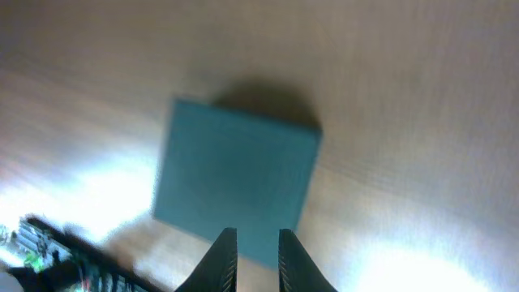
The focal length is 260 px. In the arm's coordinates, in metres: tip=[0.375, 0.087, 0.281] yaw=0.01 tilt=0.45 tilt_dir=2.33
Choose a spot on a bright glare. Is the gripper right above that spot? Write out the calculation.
Bright glare: at (402, 271)
Where the gripper would land: (323, 149)
Offset right in the picture ≈ 0.112 m
Offset up in the picture ≈ -0.161 m
Picture right, in the arm's axes = (cos(yaw), sin(yaw)) = (cos(0.01), sin(0.01)) = (1.000, 0.010)
Picture up, in the arm's axes = (-sin(yaw), cos(yaw)) = (-0.010, 1.000)
Move = offset right × picture right + offset up × picture up = 0.112 × (1.000, 0.010) + (-0.161) × (-0.010, 1.000) = (0.114, -0.160) m
Goal = tip + move = (0.375, 0.087) + (0.114, -0.160) = (0.489, -0.073) m
Length of the move = √(0.114² + (-0.160)²) = 0.196 m
Lined up (within 0.02 m)? 0.196 ≥ 0.02, so no
